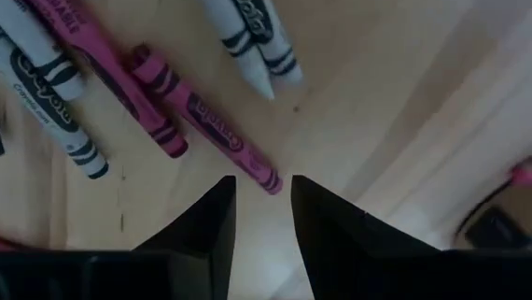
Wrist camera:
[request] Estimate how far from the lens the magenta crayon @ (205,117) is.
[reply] 10 centimetres
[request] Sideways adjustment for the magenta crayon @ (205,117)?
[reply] left by 2 centimetres
